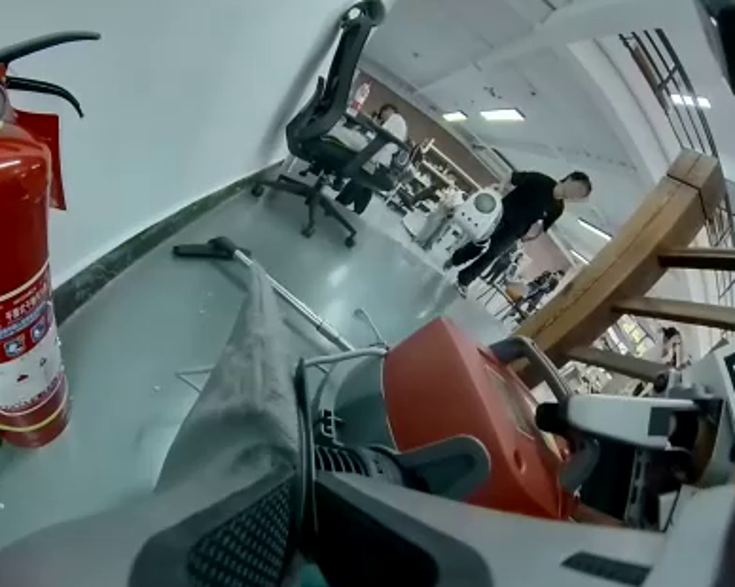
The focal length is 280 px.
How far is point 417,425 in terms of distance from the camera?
17.4cm

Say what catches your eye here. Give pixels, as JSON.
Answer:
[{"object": "grey cloth dust bag", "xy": [239, 368]}]

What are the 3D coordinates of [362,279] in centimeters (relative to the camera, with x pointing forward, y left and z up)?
(146.3, 2.2, 7.3)

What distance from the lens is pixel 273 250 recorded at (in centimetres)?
108.4

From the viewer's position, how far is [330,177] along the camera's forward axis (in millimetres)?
1577

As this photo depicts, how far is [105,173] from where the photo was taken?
1.081 ft

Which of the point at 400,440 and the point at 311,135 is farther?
the point at 311,135

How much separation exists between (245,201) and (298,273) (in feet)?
1.783

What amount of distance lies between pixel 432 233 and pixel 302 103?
12.634 feet

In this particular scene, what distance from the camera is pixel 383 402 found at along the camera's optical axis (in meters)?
0.202

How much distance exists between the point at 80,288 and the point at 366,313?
986 millimetres

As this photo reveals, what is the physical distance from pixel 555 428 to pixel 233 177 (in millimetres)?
1293

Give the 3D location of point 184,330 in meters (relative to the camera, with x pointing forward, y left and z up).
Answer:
(0.530, 0.392, -0.074)

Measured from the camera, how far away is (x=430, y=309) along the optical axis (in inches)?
73.06

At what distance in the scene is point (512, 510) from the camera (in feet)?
0.436

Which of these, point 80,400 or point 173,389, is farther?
point 173,389

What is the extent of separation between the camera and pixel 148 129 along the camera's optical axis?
1.279 feet

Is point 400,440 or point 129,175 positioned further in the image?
point 129,175
